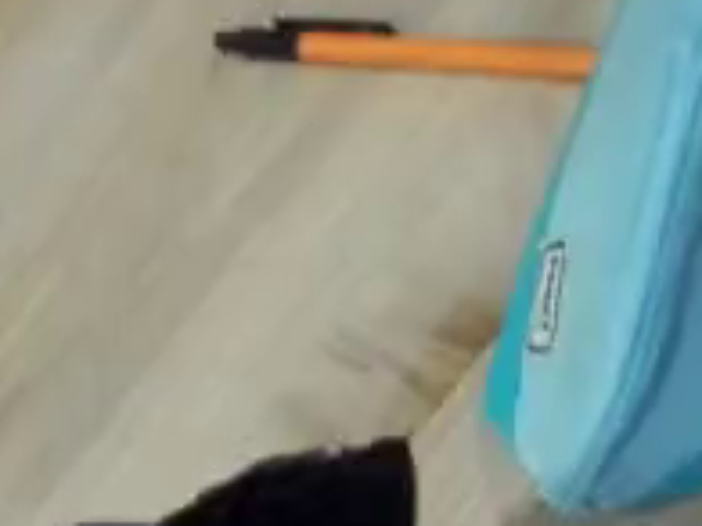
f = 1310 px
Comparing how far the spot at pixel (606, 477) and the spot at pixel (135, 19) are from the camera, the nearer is the spot at pixel (606, 477).
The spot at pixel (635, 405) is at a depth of 33.1 cm.
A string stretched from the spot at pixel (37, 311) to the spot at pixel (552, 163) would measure 19.3 cm.
